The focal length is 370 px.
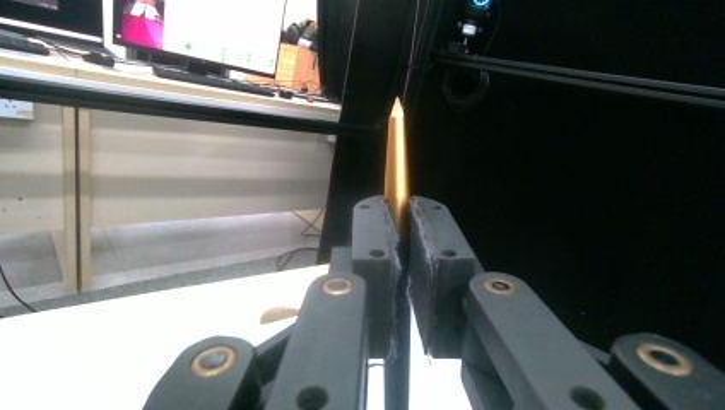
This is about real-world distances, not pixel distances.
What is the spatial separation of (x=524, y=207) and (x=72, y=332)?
3.523 ft

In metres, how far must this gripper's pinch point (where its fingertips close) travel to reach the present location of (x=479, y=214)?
1.159

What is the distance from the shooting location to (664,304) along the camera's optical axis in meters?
0.849

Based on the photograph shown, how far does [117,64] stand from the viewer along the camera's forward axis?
1267 mm

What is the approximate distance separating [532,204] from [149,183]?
1.256m

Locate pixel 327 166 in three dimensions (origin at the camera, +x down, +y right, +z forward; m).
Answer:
(-0.185, -0.171, 1.783)

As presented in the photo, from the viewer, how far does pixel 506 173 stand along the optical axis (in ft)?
3.726

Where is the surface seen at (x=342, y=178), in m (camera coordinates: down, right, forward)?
(-0.093, -0.071, 1.298)

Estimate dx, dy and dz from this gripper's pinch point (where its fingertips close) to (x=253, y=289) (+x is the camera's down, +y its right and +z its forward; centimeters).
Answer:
(8.2, -12.6, 28.1)

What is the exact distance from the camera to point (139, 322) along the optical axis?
0.313m

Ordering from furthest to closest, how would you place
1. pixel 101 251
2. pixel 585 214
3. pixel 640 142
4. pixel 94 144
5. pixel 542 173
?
pixel 101 251
pixel 94 144
pixel 542 173
pixel 585 214
pixel 640 142

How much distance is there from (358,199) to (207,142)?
594 mm

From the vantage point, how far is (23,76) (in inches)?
28.56

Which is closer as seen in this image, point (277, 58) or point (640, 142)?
point (640, 142)

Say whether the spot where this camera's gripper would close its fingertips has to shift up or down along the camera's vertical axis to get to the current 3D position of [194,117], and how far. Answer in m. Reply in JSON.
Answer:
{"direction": "up", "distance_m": 0.223}

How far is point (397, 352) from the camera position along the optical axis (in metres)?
0.091

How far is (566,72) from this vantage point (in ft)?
3.125

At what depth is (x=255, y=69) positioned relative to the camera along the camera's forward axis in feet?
5.306

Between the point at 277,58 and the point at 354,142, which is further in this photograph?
the point at 277,58

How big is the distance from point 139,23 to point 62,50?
0.262 m

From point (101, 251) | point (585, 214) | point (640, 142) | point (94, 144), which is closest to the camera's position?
point (640, 142)

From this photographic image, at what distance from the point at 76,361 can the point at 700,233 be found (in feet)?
3.536

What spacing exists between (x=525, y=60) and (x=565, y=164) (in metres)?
0.346

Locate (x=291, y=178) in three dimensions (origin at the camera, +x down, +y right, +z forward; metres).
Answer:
(-0.120, -0.322, 1.675)

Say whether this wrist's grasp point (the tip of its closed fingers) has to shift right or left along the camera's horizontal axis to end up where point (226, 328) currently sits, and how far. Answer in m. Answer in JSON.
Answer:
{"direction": "left", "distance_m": 0.132}

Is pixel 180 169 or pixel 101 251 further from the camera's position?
pixel 101 251

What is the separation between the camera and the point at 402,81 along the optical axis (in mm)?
1250
